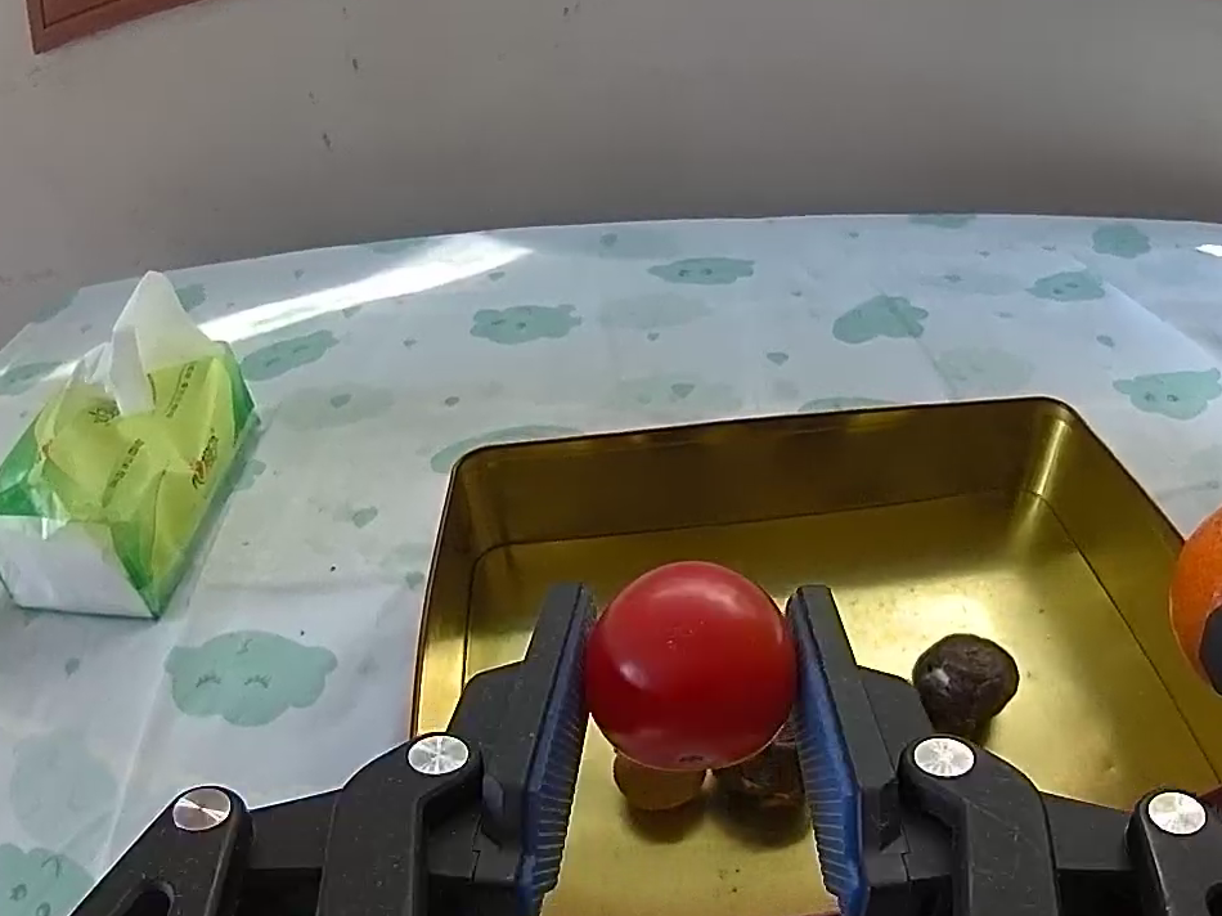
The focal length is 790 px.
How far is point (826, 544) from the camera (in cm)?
29.9
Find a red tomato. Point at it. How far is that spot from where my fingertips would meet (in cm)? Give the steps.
Where the fingertips would meet: pixel (684, 606), depth ≈ 13.1 cm
Red tomato: pixel (692, 656), depth ≈ 10.1 cm
Ahead = object depth - fingertip depth = 10.1 - 13.1 = -3.0 cm
Right of the fingertips ≈ 0.1 cm
Down from the fingertips ≈ -0.1 cm
Distance = √(ahead² + right² + down²) = √((-3.0)² + 0.1² + (-0.1)²) = 3.0 cm
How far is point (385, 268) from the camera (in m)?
0.524
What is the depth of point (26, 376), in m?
0.422
